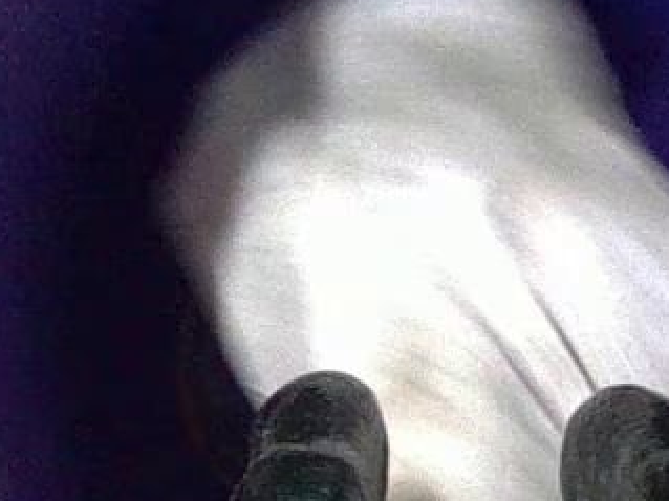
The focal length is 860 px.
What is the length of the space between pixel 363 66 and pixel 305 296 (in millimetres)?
66

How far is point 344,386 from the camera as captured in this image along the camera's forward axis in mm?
99

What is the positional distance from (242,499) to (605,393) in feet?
0.147

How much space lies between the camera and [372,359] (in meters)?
0.168

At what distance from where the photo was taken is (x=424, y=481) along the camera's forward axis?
13.0 cm

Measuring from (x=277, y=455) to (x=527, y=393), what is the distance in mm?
87

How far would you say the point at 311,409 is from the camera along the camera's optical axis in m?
0.090

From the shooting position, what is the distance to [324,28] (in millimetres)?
227

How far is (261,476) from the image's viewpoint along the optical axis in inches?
2.99

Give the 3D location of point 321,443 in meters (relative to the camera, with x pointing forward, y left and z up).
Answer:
(0.080, 0.001, -0.018)

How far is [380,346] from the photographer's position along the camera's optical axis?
16.8cm

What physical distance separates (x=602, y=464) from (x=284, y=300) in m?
0.109

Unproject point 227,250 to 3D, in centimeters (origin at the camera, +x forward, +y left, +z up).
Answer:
(19.7, 2.4, 0.0)

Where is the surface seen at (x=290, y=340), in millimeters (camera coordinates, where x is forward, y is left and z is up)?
(181, 9, -19)

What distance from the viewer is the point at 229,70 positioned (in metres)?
0.221

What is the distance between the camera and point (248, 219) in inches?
7.82
